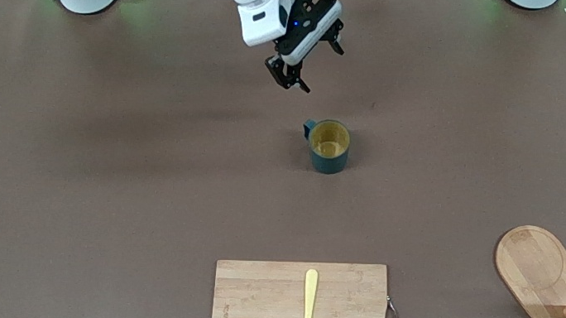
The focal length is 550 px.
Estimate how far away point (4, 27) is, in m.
1.277
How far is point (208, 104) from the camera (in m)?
1.204
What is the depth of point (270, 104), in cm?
119.8
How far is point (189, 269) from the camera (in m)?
1.076
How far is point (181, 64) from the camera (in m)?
1.240
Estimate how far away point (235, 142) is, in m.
1.169
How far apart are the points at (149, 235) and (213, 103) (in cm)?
32.0
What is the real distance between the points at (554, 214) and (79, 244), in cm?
95.7
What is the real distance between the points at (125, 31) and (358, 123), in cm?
58.9
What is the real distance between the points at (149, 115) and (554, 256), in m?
0.887
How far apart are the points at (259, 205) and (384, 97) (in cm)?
36.5
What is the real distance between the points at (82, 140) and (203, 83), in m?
0.288
